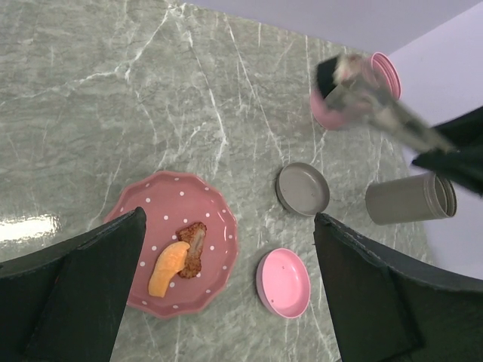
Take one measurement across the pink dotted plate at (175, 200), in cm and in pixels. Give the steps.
Actual span ≈ 19.5 cm
Edges: (156, 173), (195, 311)
Apparent span = √((195 − 156)² + (311 − 173)²) = 143 px
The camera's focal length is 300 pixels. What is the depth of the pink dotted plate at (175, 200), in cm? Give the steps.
Distance = focal length × actual span ÷ apparent span = 300 × 19.5 ÷ 143 = 40.9 cm
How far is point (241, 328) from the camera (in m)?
0.456
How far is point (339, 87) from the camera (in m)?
0.271
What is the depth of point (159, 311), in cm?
37.5
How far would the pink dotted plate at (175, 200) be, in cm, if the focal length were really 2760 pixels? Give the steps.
Distance = focal length × actual span ÷ apparent span = 2760 × 19.5 ÷ 143 = 376.4 cm
